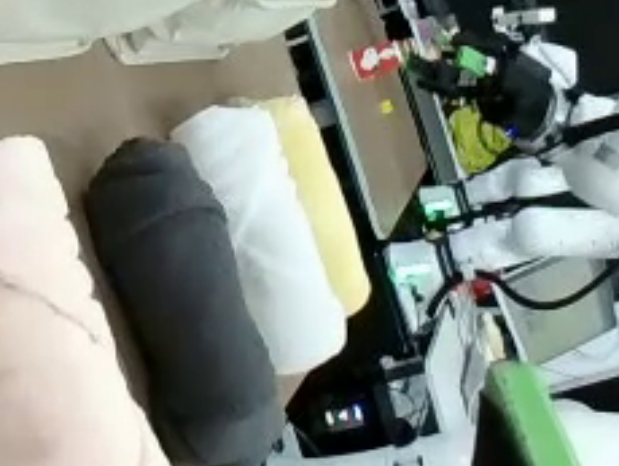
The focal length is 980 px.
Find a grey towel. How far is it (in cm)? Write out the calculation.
Pixel: (157, 219)
Edges: (131, 324), (238, 288)
Size in pixels = sqrt((238 - 131)^2 + (324 - 288)^2) = 113 px
Actual size ≈ 6.7 cm
Distance from the camera = focal length * actual size / size in pixels = 980 * 6.7 / 113 = 58.1 cm
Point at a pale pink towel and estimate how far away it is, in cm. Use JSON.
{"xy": [74, 461], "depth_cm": 37.9}
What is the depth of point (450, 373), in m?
2.31
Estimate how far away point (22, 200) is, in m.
0.39
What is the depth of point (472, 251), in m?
2.17
